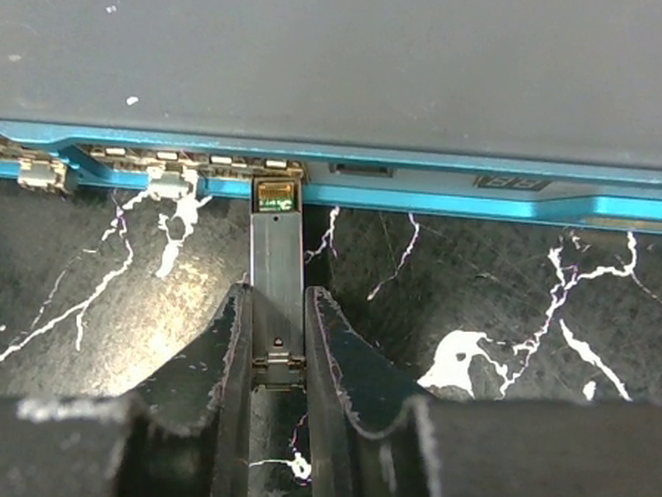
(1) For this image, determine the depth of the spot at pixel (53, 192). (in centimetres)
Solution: The spot at pixel (53, 192) sits about 17.0 cm away.
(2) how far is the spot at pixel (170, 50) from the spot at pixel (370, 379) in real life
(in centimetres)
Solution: I'd say 8.8 cm.
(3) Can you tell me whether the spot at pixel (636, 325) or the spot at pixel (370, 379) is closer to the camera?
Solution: Looks like the spot at pixel (370, 379).
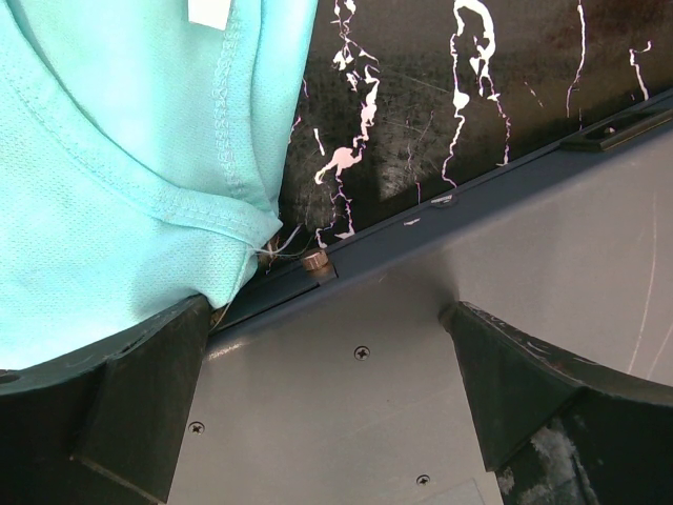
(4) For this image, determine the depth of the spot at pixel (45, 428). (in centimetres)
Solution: The spot at pixel (45, 428) sits about 6.2 cm away.
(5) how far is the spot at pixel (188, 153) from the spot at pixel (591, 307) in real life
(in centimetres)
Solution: I'd say 16.4 cm.
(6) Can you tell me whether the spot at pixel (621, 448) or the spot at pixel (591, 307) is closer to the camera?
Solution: Looks like the spot at pixel (621, 448).
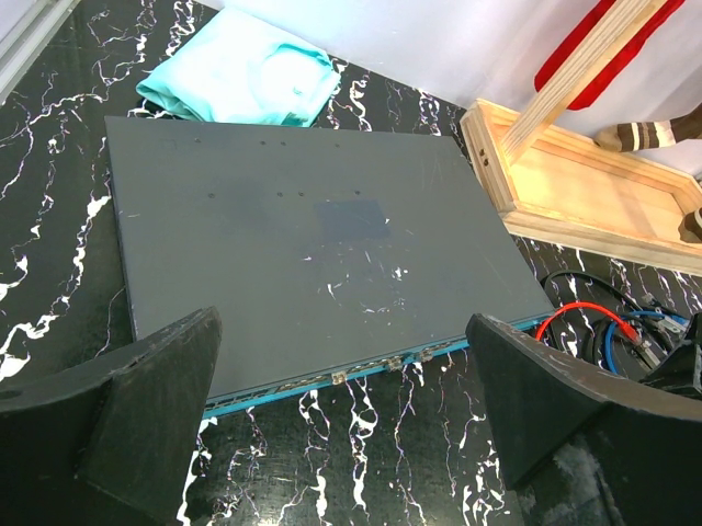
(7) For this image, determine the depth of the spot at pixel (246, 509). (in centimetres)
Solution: The spot at pixel (246, 509) sits about 31.4 cm away.
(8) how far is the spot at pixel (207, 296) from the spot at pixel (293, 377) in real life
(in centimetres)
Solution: I'd say 9.5 cm.
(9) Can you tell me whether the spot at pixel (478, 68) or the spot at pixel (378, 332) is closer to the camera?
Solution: Looks like the spot at pixel (378, 332).
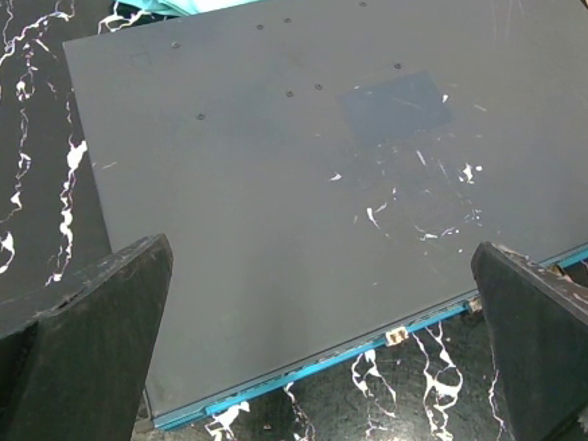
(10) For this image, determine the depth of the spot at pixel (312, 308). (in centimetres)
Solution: The spot at pixel (312, 308) sits about 32.5 cm away.
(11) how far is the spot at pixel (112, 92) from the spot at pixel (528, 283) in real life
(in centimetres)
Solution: I'd say 34.3 cm.
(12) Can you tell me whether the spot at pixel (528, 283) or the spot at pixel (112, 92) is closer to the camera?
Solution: Looks like the spot at pixel (528, 283).
